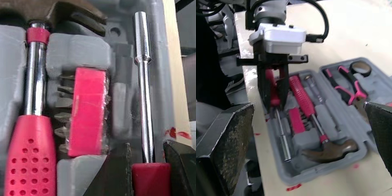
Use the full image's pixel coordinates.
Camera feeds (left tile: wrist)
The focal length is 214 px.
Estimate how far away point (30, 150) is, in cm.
9.7
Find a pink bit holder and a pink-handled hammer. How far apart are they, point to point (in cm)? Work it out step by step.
Pink bit holder: pixel (88, 111), depth ≈ 10.7 cm
Pink-handled hammer: pixel (35, 160), depth ≈ 9.8 cm
Gap in the image plane ≈ 3.3 cm
Depth gap = 10.7 - 9.8 = 0.9 cm
Total distance = sqrt(gap in the image plane^2 + depth gap^2) = sqrt(3.3^2 + 0.9^2) = 3.4 cm
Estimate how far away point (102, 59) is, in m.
0.11
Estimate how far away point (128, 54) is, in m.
0.12
